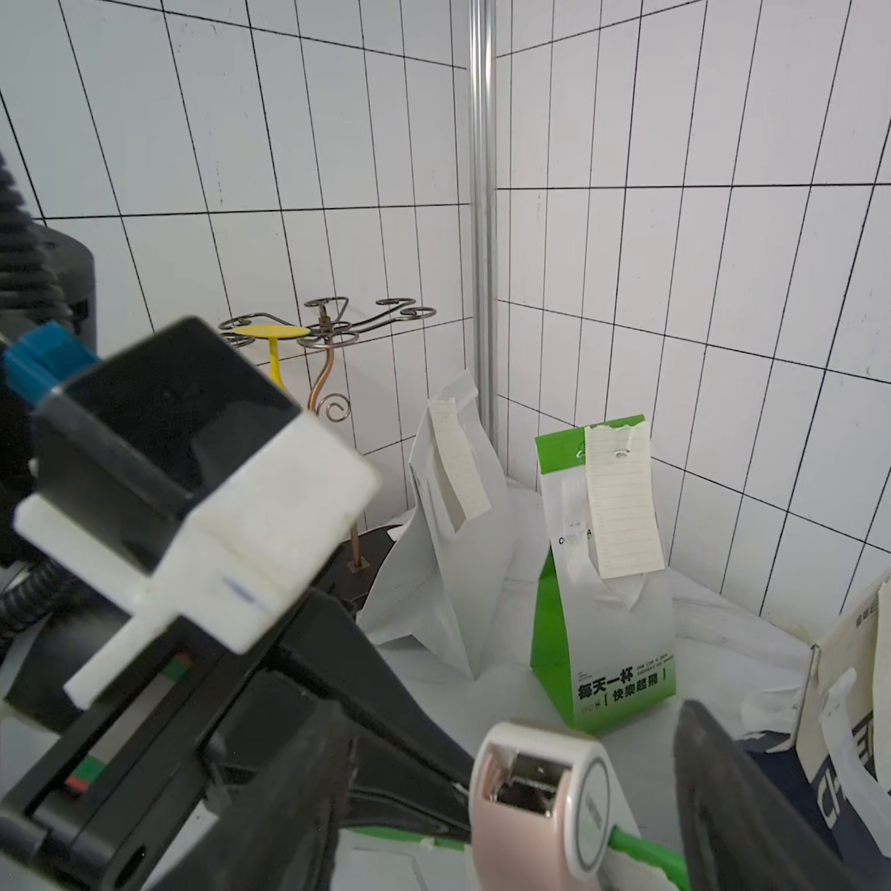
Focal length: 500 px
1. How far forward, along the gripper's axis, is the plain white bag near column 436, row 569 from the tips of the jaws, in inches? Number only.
13.5
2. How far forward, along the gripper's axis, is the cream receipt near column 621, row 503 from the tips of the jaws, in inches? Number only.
13.0
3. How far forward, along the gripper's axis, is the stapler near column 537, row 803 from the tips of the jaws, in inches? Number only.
0.4
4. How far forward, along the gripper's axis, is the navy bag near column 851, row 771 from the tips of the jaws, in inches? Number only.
4.9
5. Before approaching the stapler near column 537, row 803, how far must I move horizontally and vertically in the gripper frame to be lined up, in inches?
right 0.2, down 1.5
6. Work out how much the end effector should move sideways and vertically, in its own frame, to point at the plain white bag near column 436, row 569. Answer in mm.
left 80, down 248
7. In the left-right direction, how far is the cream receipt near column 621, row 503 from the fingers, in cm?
right 10.0
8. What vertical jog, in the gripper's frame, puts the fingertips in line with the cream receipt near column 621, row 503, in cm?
down 16.3
